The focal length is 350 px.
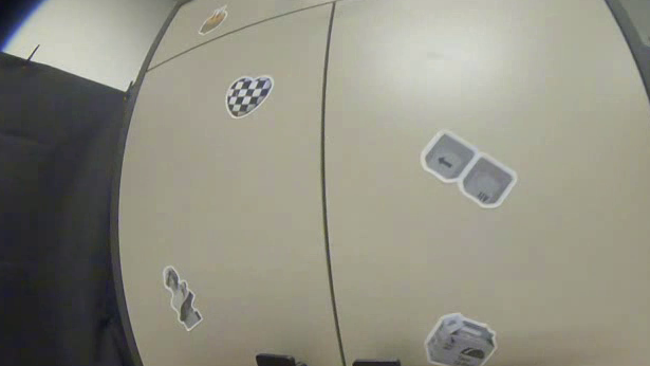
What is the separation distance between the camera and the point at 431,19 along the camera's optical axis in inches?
10.13

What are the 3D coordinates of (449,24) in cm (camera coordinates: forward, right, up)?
(24.9, 8.9, 15.8)

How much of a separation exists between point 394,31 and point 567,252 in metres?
0.245

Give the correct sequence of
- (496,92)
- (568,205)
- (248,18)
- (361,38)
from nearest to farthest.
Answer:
1. (568,205)
2. (496,92)
3. (361,38)
4. (248,18)

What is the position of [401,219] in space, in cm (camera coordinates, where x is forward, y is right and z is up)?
(22.3, 5.1, -2.8)

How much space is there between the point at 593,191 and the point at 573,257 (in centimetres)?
5.5

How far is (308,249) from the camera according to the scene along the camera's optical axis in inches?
9.72

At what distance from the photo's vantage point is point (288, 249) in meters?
0.254

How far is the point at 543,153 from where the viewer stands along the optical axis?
0.638 ft

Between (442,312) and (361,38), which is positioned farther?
(361,38)

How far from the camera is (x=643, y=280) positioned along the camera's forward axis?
142mm

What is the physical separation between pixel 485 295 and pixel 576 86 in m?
0.192

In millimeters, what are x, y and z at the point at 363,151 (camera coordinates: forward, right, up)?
(247, 27, 26)

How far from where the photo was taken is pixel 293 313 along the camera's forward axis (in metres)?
0.242

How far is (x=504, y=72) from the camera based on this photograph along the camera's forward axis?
22.0cm

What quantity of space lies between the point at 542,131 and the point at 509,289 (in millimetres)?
128

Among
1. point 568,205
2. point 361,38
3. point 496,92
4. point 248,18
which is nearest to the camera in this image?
point 568,205

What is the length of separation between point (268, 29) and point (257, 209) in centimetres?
21.7

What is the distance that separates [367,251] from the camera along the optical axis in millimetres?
228

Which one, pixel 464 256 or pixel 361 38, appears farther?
pixel 361 38

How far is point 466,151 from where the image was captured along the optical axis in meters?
0.216

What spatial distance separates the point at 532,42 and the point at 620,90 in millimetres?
84
